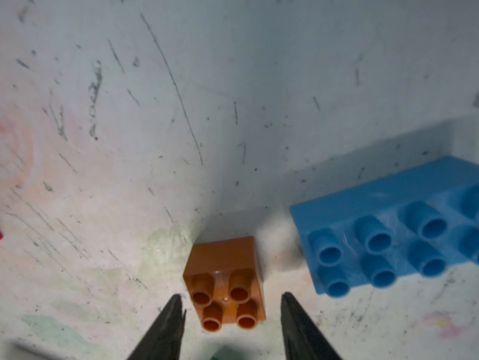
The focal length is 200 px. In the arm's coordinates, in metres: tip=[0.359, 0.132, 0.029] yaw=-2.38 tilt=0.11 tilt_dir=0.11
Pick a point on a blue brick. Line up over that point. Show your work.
Blue brick: pixel (404, 223)
Where the gripper would land: (228, 301)
Offset right in the picture ≈ 0.063 m
Offset up in the picture ≈ 0.043 m
Picture right, in the arm's axes = (cos(yaw), sin(yaw)) = (cos(-2.38), sin(-2.38)) = (-0.724, -0.690)
Picture up, in the arm's axes = (-sin(yaw), cos(yaw)) = (0.690, -0.724)
Move = offset right × picture right + offset up × picture up = 0.063 × (-0.724, -0.690) + 0.043 × (0.690, -0.724) = (-0.016, -0.075) m
Target = tip + move = (0.359, 0.132) + (-0.016, -0.075) = (0.343, 0.057) m
Length of the move = √((-0.016)² + (-0.075)²) = 0.077 m
Already lined up (within 0.02 m)? 0.077 ≥ 0.02, so no
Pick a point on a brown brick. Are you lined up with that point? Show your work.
Brown brick: pixel (223, 259)
Where the gripper would land: (228, 301)
Offset right in the picture ≈ -0.003 m
Offset up in the picture ≈ 0.020 m
Picture right, in the arm's axes = (cos(yaw), sin(yaw)) = (cos(-2.38), sin(-2.38)) = (-0.724, -0.690)
Picture up, in the arm's axes = (-sin(yaw), cos(yaw)) = (0.690, -0.724)
Move = offset right × picture right + offset up × picture up = -0.003 × (-0.724, -0.690) + 0.020 × (0.690, -0.724) = (0.016, -0.012) m
Target = tip + move = (0.359, 0.132) + (0.016, -0.012) = (0.375, 0.120) m
Length of the move = √(0.016² + (-0.012)²) = 0.02000 m
Lined up (within 0.02 m)? 0.02000 ≥ 0.02, so no
